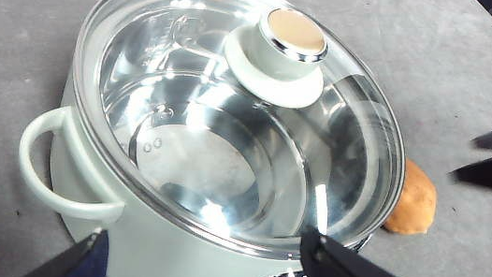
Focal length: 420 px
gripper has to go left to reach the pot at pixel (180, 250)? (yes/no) yes
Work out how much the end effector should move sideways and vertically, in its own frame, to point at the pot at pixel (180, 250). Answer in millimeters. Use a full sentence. The alignment correction needed for the pot at pixel (180, 250) in gripper coordinates is 14 millimeters to the left and 61 millimeters down.
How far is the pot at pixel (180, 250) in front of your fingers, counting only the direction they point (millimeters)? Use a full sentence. Along where the gripper points, the separation between its tips and the pot at pixel (180, 250) is 89 millimeters.
